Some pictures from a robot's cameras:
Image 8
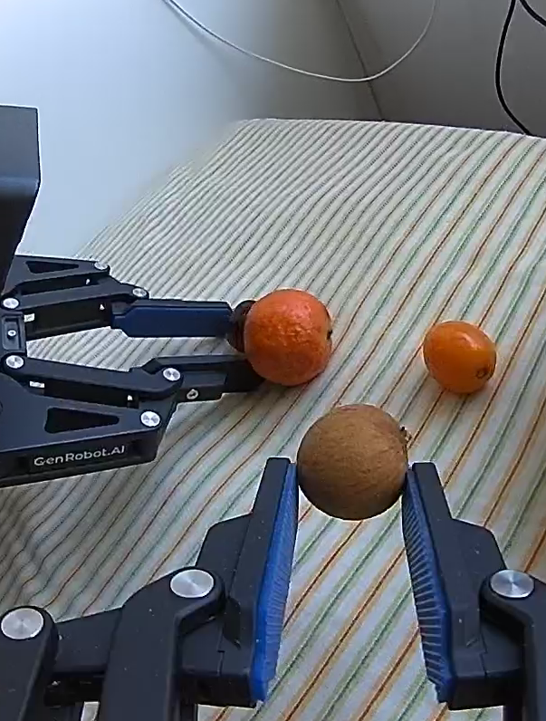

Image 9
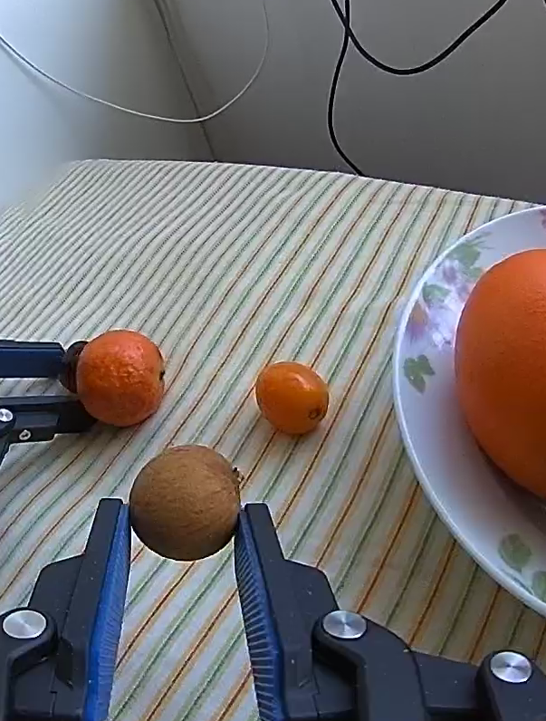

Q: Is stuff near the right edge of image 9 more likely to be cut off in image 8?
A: Yes.
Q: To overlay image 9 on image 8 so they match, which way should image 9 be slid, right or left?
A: Right.
